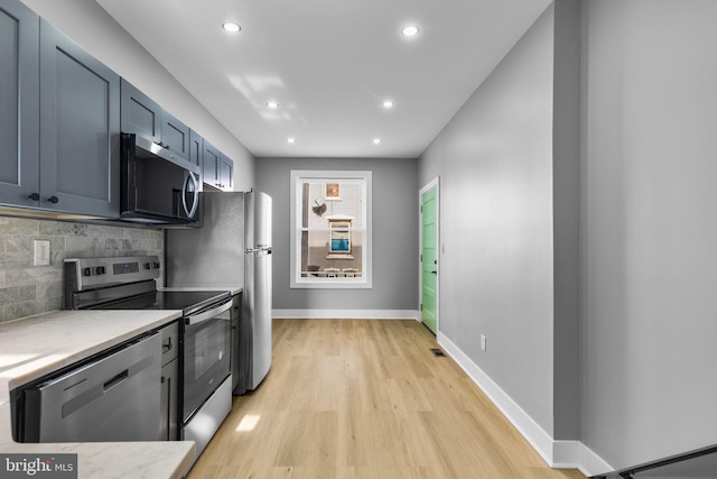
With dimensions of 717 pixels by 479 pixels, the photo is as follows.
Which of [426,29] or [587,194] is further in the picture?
[426,29]

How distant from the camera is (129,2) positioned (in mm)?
2113

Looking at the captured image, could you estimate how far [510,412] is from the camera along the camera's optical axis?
8.45ft

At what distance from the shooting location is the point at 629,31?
1.68 m

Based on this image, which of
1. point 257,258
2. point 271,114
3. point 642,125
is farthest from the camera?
point 271,114

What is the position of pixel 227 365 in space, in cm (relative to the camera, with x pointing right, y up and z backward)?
(-97, -94, -273)

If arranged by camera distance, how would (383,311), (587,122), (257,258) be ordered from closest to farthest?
1. (587,122)
2. (257,258)
3. (383,311)

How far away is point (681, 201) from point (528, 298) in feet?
3.54

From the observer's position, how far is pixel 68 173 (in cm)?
160

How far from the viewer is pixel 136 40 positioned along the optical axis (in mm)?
2510

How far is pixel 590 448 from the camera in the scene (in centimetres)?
195

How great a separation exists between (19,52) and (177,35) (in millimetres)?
1270

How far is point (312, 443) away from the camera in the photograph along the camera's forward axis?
2.28 m

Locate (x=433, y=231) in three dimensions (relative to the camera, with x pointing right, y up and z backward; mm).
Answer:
(1015, 107, -4988)

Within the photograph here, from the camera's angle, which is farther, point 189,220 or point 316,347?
point 316,347

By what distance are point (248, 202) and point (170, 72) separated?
1.22 m

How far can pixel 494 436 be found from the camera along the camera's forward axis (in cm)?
236

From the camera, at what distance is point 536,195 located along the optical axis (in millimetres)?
2246

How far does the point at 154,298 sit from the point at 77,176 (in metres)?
1.01

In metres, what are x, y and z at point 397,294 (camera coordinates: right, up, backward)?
(0.63, -0.90, -5.97)

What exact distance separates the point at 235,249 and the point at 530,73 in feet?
8.09

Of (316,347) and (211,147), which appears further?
(316,347)

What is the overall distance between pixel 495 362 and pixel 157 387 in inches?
91.8
